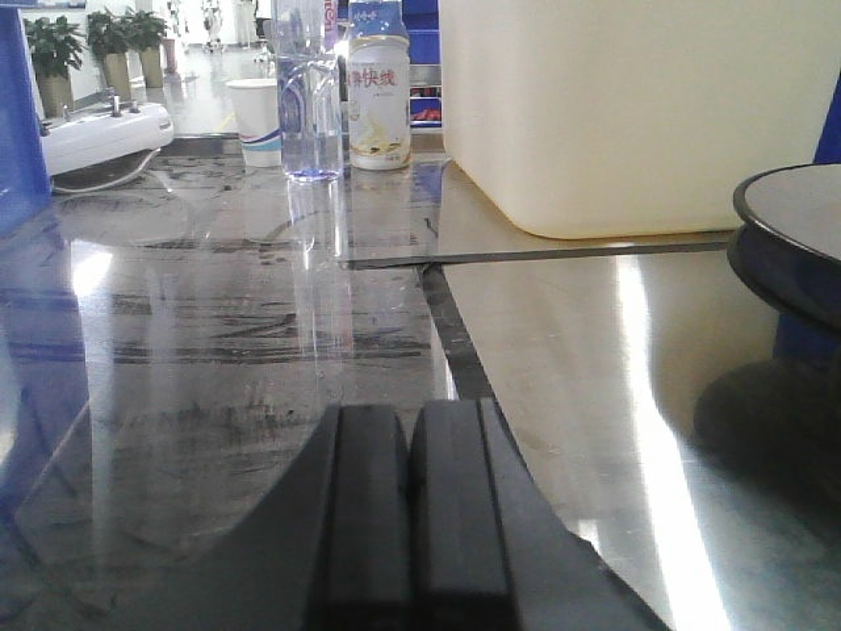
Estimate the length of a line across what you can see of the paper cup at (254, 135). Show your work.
Actual span ≈ 9.0 cm
Endpoints: (251, 79), (257, 167)
Span in pixels = sqrt((257 - 251)^2 + (167 - 79)^2) = 88 px
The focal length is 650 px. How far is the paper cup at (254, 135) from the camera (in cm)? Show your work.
Distance from the camera = focal length * actual span / span in pixels = 650 * 9.0 / 88 = 66.5 cm
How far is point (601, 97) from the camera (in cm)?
41.6
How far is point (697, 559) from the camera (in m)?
0.201
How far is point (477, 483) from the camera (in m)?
0.086
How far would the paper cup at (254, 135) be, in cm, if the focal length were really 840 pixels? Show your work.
Distance from the camera = focal length * actual span / span in pixels = 840 * 9.0 / 88 = 85.9 cm
